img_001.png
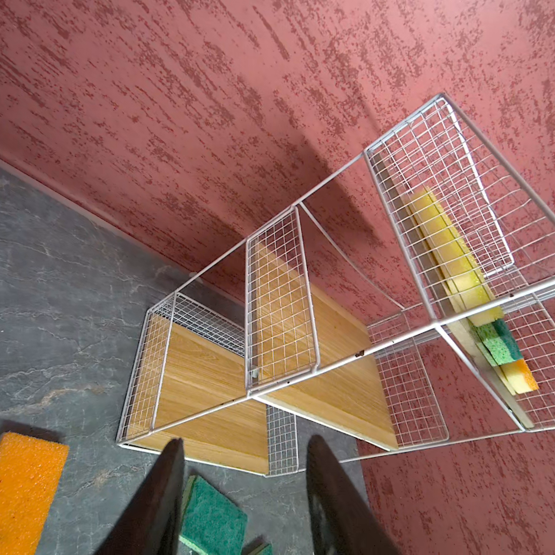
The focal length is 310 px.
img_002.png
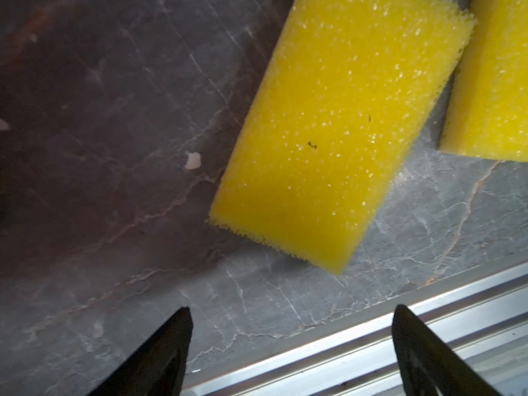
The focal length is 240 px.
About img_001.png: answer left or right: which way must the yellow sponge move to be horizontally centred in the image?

right

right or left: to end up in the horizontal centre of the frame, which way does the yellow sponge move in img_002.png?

left

